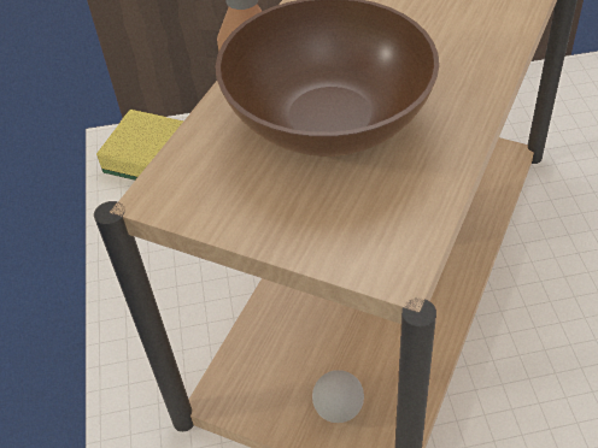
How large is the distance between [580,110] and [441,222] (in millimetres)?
500

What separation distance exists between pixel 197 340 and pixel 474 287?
0.810 feet

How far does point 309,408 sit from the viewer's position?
644 mm

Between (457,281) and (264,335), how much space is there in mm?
177

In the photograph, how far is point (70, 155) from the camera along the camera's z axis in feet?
6.069

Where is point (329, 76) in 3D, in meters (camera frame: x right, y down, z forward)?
(0.020, -0.098, 0.535)

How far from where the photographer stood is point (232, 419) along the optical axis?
643mm

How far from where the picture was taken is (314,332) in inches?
27.20

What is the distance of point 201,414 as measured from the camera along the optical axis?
0.648 meters

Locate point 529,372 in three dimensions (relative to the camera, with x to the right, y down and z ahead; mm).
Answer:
(193, 125, 669)

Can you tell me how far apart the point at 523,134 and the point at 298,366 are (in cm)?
37.3

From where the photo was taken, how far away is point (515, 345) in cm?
68.7

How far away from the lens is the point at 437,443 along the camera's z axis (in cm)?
63.4

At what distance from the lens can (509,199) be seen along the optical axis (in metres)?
0.776

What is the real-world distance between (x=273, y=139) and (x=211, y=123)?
0.246ft

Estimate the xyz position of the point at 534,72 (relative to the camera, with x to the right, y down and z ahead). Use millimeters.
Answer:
(273, -176, 924)

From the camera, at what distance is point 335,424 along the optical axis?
2.080 ft

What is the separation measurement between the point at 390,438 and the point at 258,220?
0.818 ft
